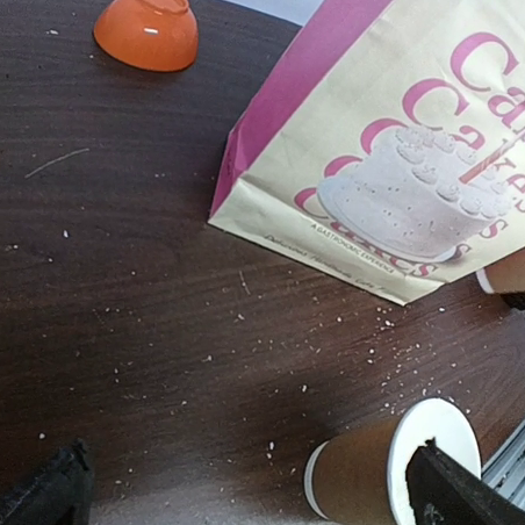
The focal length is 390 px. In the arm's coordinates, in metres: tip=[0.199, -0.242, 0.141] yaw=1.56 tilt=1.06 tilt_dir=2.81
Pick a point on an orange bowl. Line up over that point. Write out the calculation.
Orange bowl: pixel (146, 28)
Spot straight below the gripper: (136, 472)
Error right in the picture ≈ -0.067 m, ignoring height (the point only appears right of the landing spot because of the viewpoint)
Error up in the picture ≈ 0.356 m
Picture right, in the arm's axes = (cos(yaw), sin(yaw)) = (cos(1.56), sin(1.56)) = (0.011, 1.000)
Picture up, in the arm's axes = (-sin(yaw), cos(yaw)) = (-1.000, 0.011)
Move = error right × picture right + error up × picture up = -0.067 × (0.011, 1.000) + 0.356 × (-1.000, 0.011) = (-0.357, -0.063) m
Goal = tip + move = (0.199, -0.242) + (-0.357, -0.063) = (-0.158, -0.305) m
Distance to move = √((-0.357)² + (-0.063)²) = 0.363 m
Lined up already (within 0.02 m)? 0.363 ≥ 0.02, so no
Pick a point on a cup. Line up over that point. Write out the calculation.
Cup: pixel (356, 487)
Spot straight below the gripper: (136, 472)
Error right in the picture ≈ 0.105 m
Error up in the picture ≈ -0.007 m
Picture right, in the arm's axes = (cos(yaw), sin(yaw)) = (cos(1.56), sin(1.56)) = (0.011, 1.000)
Picture up, in the arm's axes = (-sin(yaw), cos(yaw)) = (-1.000, 0.011)
Move = error right × picture right + error up × picture up = 0.105 × (0.011, 1.000) + (-0.007) × (-1.000, 0.011) = (0.008, 0.105) m
Goal = tip + move = (0.199, -0.242) + (0.008, 0.105) = (0.207, -0.137) m
Distance to move = √(0.008² + 0.105²) = 0.105 m
Lined up already (within 0.02 m)? 0.105 ≥ 0.02, so no
